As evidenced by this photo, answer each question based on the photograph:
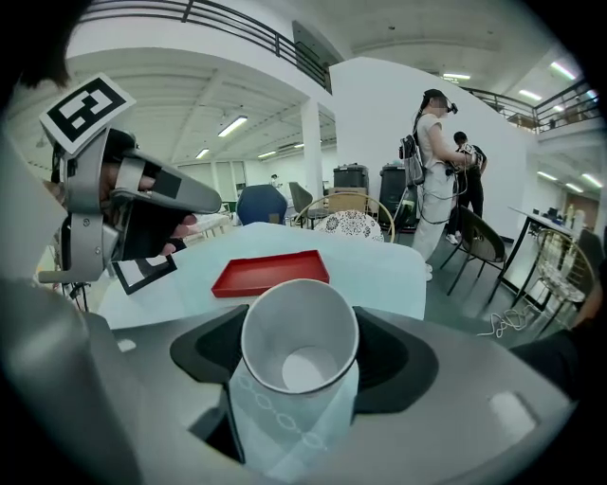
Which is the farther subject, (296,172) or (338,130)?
(296,172)

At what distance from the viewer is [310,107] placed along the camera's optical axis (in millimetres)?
1974

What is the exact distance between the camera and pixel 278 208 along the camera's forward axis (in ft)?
3.87

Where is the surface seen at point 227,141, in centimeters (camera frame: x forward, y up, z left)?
(384.5, 318.6, 241.6)

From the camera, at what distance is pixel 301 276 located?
246 millimetres

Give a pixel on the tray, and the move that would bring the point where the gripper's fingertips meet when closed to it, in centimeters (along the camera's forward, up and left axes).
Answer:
(270, 274), offset (15.3, -1.2, 5.0)

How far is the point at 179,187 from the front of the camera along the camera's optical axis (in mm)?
99

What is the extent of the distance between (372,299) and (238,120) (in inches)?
137.08

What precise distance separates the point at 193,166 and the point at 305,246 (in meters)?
6.14

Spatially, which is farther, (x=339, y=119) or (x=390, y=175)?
(x=339, y=119)

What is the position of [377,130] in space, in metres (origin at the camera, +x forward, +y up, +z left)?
(2.051, 1.973, -1.364)

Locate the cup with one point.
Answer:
[299, 342]

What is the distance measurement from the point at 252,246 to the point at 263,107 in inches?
138.52

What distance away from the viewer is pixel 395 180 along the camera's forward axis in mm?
1781

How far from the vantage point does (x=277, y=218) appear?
109.7cm

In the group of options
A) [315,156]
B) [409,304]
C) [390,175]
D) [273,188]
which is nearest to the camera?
[409,304]

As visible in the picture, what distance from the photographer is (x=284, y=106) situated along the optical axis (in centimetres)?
245.5

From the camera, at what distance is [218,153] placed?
416.7cm

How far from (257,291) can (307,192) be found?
51.92 inches
